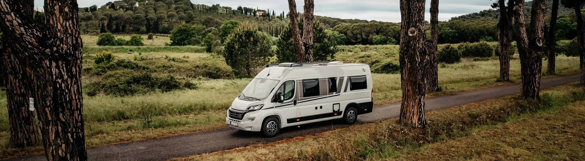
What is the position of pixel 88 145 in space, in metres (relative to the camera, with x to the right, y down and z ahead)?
(-5.75, 1.84, 10.31)

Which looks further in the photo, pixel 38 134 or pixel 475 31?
pixel 475 31

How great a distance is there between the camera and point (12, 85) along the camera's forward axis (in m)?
9.79

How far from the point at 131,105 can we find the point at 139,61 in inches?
1094

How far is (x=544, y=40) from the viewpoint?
116 ft

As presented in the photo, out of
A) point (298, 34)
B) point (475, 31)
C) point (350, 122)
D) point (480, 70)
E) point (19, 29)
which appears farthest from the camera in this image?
point (475, 31)

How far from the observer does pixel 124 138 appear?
1122 cm

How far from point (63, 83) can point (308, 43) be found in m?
12.3

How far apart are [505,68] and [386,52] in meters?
29.7

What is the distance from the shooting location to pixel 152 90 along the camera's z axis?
77.3 ft

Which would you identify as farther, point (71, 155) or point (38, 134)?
point (38, 134)

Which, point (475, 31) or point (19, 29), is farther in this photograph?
point (475, 31)

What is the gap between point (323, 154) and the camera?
840 cm

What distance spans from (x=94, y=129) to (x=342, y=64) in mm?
8803

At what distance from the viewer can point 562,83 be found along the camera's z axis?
23.2 meters

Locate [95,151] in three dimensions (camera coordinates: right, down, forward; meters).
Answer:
(-5.30, 1.90, 9.83)

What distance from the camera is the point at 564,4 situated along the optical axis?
90.5 feet

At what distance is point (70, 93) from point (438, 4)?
18607 millimetres

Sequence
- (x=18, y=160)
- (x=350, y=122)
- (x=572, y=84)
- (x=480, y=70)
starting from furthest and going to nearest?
1. (x=480, y=70)
2. (x=572, y=84)
3. (x=350, y=122)
4. (x=18, y=160)

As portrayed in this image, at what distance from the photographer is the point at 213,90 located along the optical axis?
2380 cm

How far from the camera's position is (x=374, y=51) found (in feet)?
198

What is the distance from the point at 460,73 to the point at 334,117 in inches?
961

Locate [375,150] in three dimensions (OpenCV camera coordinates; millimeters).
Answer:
(2062, 1743, 9086)
